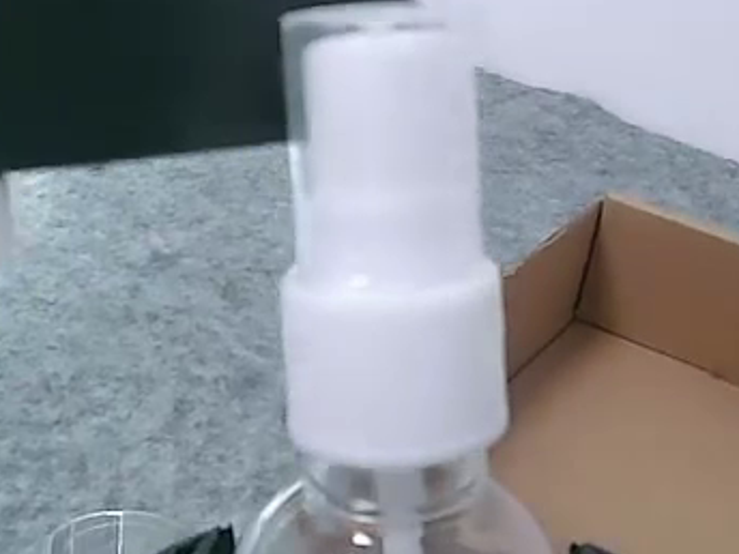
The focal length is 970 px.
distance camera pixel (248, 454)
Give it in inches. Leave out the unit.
11.6

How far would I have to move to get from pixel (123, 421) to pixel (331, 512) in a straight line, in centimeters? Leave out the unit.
21.6

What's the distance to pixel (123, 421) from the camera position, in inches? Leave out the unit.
12.0

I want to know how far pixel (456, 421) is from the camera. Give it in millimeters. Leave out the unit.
95

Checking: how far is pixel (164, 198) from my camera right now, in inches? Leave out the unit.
16.6

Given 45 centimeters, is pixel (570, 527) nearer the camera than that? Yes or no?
Yes

